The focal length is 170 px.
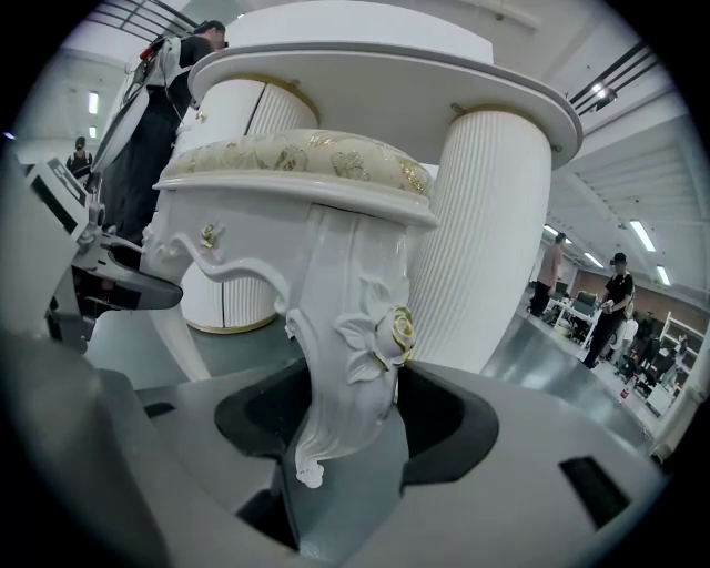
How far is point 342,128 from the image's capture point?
43.7 centimetres

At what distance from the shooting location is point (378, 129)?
0.419 meters
